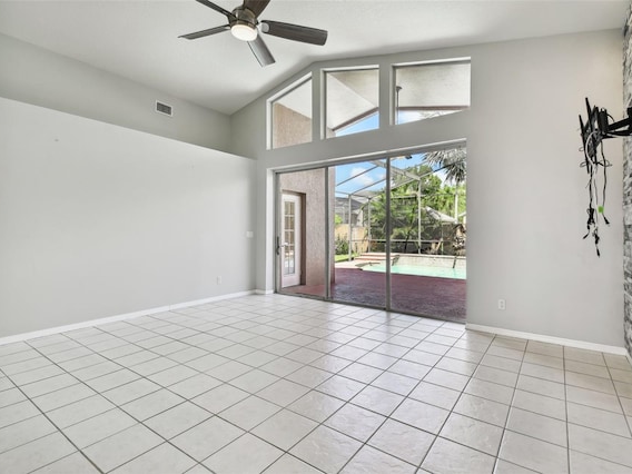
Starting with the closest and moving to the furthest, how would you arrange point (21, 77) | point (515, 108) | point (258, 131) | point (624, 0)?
point (624, 0), point (515, 108), point (21, 77), point (258, 131)

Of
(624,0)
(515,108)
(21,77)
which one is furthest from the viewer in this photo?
(21,77)

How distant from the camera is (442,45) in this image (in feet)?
13.1

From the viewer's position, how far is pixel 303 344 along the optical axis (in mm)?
3454

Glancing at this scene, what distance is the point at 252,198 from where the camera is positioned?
20.5 ft

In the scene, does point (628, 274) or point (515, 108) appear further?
point (515, 108)

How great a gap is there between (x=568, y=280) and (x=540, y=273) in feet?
0.85

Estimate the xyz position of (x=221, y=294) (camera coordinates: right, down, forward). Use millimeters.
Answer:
(-1680, 1028, 5722)

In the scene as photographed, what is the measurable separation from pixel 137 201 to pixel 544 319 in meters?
5.43

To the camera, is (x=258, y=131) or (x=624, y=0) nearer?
(x=624, y=0)

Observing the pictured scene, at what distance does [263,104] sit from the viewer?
20.1ft

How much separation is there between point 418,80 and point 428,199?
1.71 meters

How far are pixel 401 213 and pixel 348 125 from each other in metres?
1.70

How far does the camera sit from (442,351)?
3.20 m

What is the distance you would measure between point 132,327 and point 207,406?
2.45 meters

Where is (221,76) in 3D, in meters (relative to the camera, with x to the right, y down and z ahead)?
(-1.55, -2.67, 5.29)

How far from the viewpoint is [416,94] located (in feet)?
14.6

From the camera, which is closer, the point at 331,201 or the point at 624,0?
the point at 624,0

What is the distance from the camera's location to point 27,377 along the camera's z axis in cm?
276

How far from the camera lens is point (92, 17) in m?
3.79

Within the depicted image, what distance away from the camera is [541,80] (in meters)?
3.40

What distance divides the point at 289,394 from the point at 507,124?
3707 mm

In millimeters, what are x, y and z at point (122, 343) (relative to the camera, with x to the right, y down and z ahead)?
(-2134, 1178, 3575)
